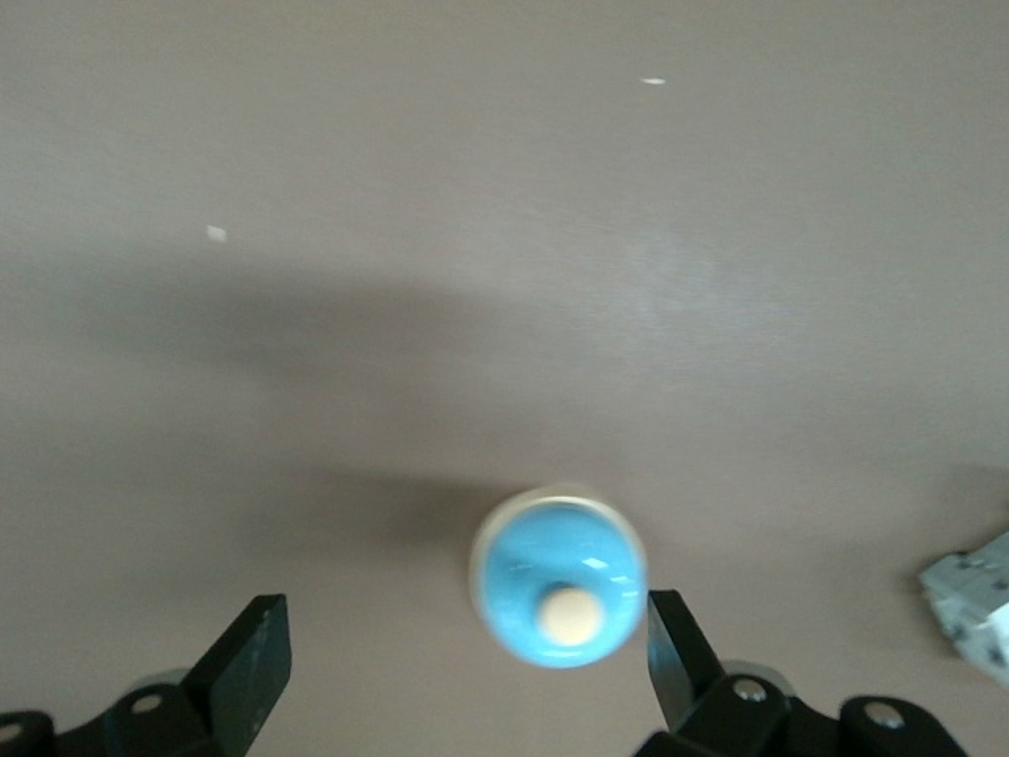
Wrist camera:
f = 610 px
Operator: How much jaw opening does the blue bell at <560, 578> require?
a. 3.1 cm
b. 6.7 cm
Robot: b. 6.7 cm
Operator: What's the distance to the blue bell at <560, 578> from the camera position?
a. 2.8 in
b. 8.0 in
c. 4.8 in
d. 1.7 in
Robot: b. 8.0 in
